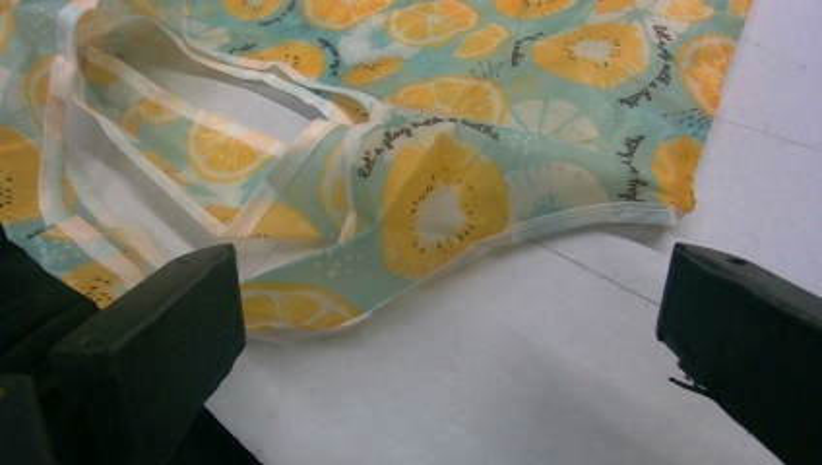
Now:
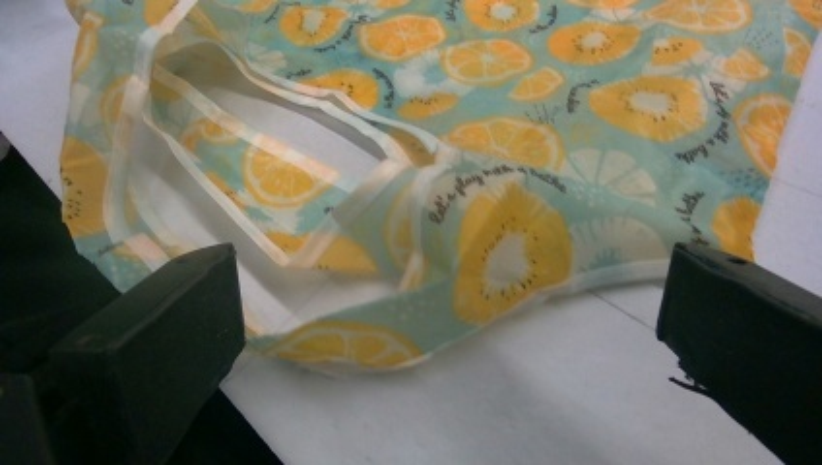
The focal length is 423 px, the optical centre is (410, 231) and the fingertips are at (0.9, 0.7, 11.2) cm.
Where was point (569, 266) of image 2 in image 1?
[507, 215]
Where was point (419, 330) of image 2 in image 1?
[353, 287]
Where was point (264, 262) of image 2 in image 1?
[201, 234]
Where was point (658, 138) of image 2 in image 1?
[600, 84]
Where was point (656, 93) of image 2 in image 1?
[599, 40]
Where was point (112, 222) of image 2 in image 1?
[49, 208]
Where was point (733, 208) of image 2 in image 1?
[675, 148]
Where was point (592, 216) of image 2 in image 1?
[528, 162]
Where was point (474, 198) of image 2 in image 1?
[401, 150]
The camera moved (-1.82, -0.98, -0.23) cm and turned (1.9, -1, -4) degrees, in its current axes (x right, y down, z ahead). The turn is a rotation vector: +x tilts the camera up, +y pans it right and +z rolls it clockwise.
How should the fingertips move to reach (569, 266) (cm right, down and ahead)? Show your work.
In image 1: (507, 215)
Lens distortion: small
With the camera's turn undone = (507, 215) rotated by (-1.9, 1, 4) degrees = (515, 236)
Shift in x = 515 - 569 = -54 px
Pixels from centre = 515 - 410 = 105 px
Depth = (focal length * move right - pixels from centre * move ahead) / shift = (423 * (-1.82) - 105 * (-0.23)) / (-54) = (-769.86 - (-24.15)) / (-54) = -745.71 / (-54) = 13.8 cm
Right of the camera = (x - centre x) * depth / focal length = (569 - 410) * 13.8 / 423 = 5.2 cm
Down from the camera = (y - centre y) * depth / focal length = (266 - 231) * 13.8 / 423 = 1.1 cm
From the fingertips = (right, down, depth) - fingertips = (5.2, 1.1, 13.8) - (0.9, 0.7, 11.2) = (4.3, 0.4, 2.6) cm
Between the fingers? no
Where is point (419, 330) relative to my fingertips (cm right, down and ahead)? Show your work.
In image 1: (353, 287)
Lens distortion: small
With the camera's turn undone = (353, 287) rotated by (-1.9, 1, 4) degrees = (356, 297)
Shift in x = 356 - 419 = -63 px
Pixels from centre = 356 - 410 = -54 px
Depth = (focal length * move right - pixels from centre * move ahead) / shift = (423 * (-1.82) - (-54) * (-0.23)) / (-63) = (-769.86 - 12.42) / (-63) = -782.28 / (-63) = 12.4 cm
Right of the camera = (x - centre x) * depth / focal length = (419 - 410) * 12.4 / 423 = 0.3 cm
Down from the camera = (y - centre y) * depth / focal length = (330 - 231) * 12.4 / 423 = 2.9 cm
From the fingertips = (right, down, depth) - fingertips = (0.3, 2.9, 12.4) - (0.9, 0.7, 11.2) = (-0.6, 2.2, 1.2) cm
Between the fingers? no
